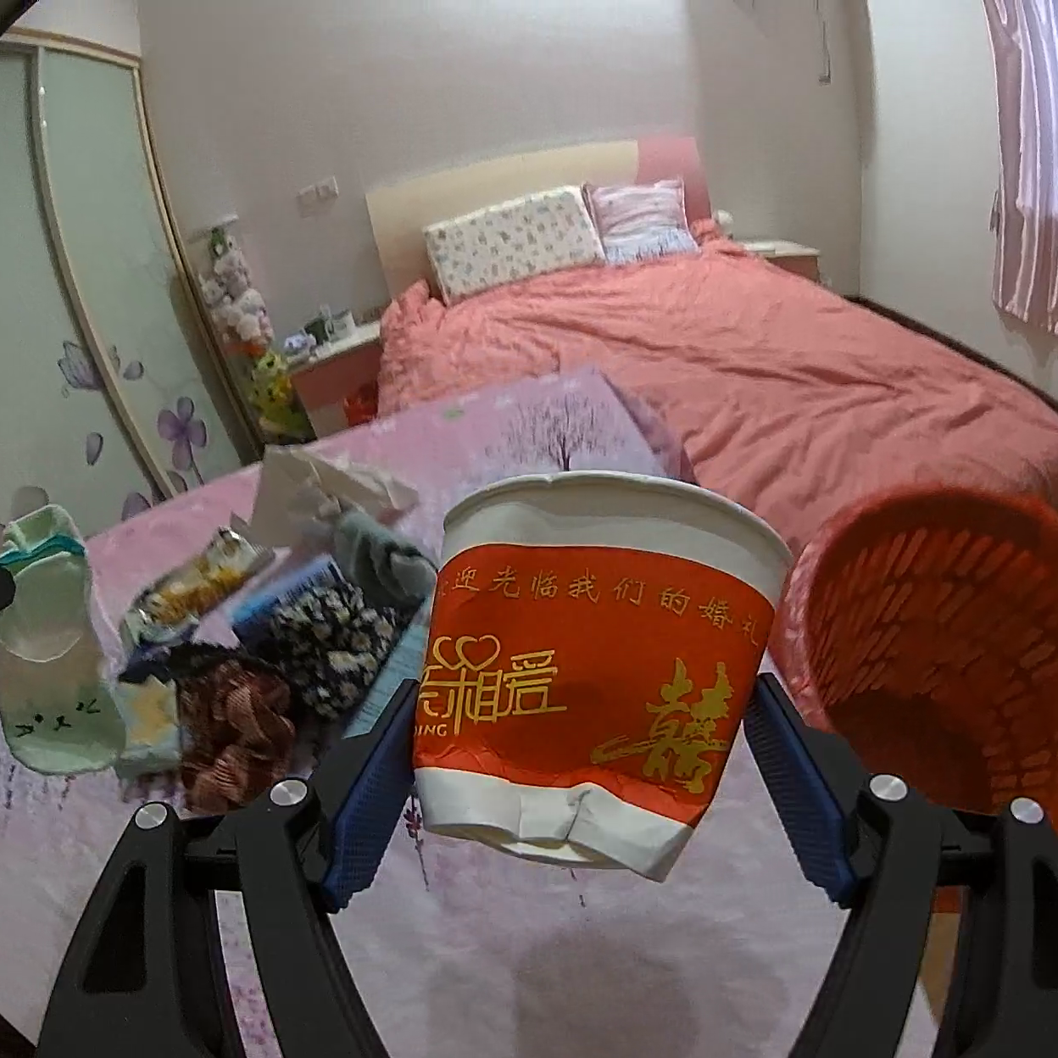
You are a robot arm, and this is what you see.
Query: If a flashlight at the plaid scrunchie at (236, 730) were aimed straight at the red-and-white paper cup at (593, 670), which way across the photo would its beam point, left or right?
Result: right
Query: If a sheet were pulled sideways across the picture so it covered the red-and-white paper cup at (593, 670) before the plaid scrunchie at (236, 730), which side would it come from, right or left?
Result: right
Query: Suppose the plaid scrunchie at (236, 730) and the red-and-white paper cup at (593, 670) were aligned directly in front of the lens, one behind the other. Which would hide the other, the red-and-white paper cup at (593, 670) or the plaid scrunchie at (236, 730)?
Result: the red-and-white paper cup
Query: Would a stick that only spans the distance from the camera to the red-and-white paper cup at (593, 670) be long enough to touch the plaid scrunchie at (236, 730) from the camera?
Result: no
Query: To slide the crumpled white paper at (321, 492) away from the centre of the photo, which side of it should I push, left or right?
Result: right
